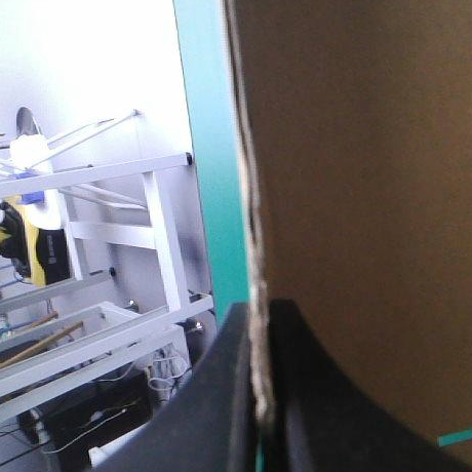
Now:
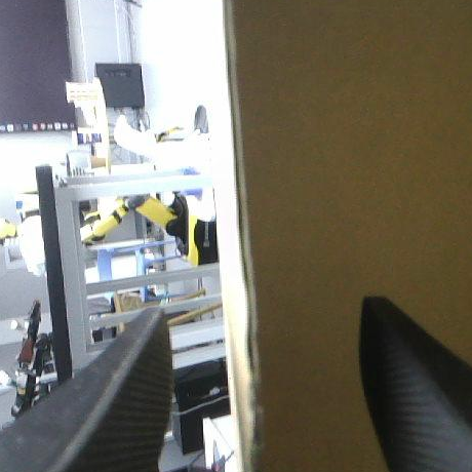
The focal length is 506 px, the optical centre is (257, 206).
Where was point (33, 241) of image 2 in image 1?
out of view
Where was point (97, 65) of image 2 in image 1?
out of view
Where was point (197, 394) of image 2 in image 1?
[75, 424]
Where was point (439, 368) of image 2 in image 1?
on the gripper
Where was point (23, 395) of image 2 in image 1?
out of view
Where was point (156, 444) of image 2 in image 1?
on the gripper
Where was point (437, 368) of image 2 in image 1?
on the gripper
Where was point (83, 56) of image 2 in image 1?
out of view
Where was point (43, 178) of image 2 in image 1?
out of view
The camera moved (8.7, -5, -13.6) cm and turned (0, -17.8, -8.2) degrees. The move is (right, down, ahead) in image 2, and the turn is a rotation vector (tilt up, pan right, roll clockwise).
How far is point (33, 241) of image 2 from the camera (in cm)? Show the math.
Match in image 1: out of view, so can't triangulate
Depth by eye ≈ 239.2 cm
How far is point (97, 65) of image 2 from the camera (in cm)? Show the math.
Match in image 1: out of view, so can't triangulate
Depth by eye ≈ 602.7 cm
